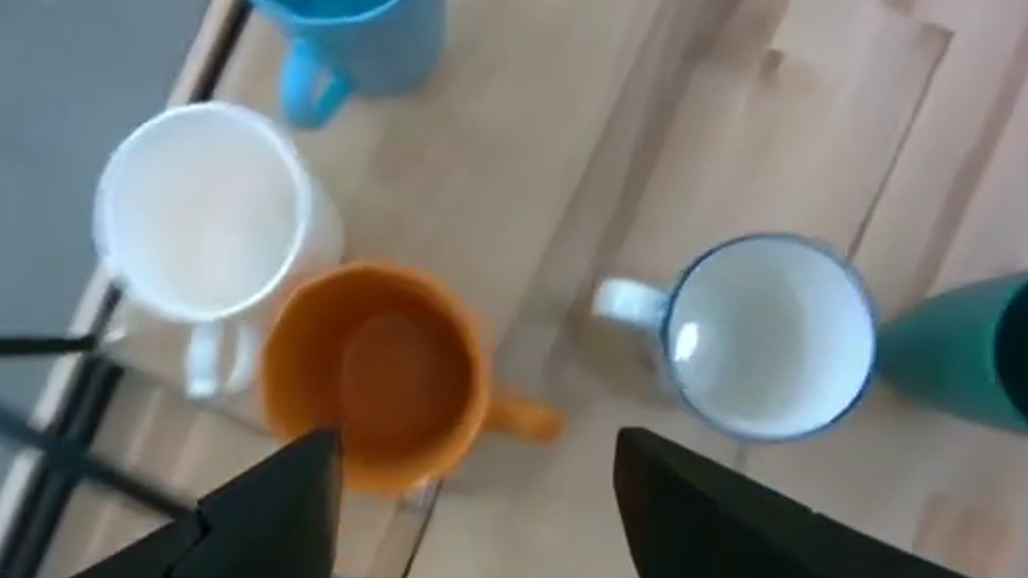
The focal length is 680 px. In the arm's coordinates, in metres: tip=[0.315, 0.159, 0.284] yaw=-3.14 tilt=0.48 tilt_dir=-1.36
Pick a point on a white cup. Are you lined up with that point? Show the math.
White cup: pixel (200, 204)
Spot straight below the gripper: (489, 432)
Error right in the image ≈ -0.113 m
Error up in the image ≈ 0.089 m
Image right, in the arm's axes = (cos(yaw), sin(yaw)) = (cos(-3.14), sin(-3.14)) = (-1.000, -0.002)
Image up, in the arm's axes = (-sin(yaw), cos(yaw)) = (0.002, -1.000)
Move = error right × image right + error up × image up = -0.113 × (-1.000, -0.002) + 0.089 × (0.002, -1.000) = (0.113, -0.089) m
Goal = tip + move = (0.315, 0.159) + (0.113, -0.089) = (0.428, 0.070) m
Distance to move = √(0.113² + (-0.089)²) = 0.144 m
Lined up (within 0.02 m)? 0.144 ≥ 0.02, so no
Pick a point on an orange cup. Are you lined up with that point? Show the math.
Orange cup: pixel (379, 373)
Spot straight below the gripper: (489, 432)
Error right in the image ≈ -0.052 m
Error up in the image ≈ 0.026 m
Image right, in the arm's axes = (cos(yaw), sin(yaw)) = (cos(-3.14), sin(-3.14)) = (-1.000, -0.002)
Image up, in the arm's axes = (-sin(yaw), cos(yaw)) = (0.002, -1.000)
Move = error right × image right + error up × image up = -0.052 × (-1.000, -0.002) + 0.026 × (0.002, -1.000) = (0.052, -0.026) m
Goal = tip + move = (0.315, 0.159) + (0.052, -0.026) = (0.367, 0.133) m
Distance to move = √(0.052² + (-0.026)²) = 0.058 m
Lined up (within 0.02 m)? 0.058 ≥ 0.02, so no
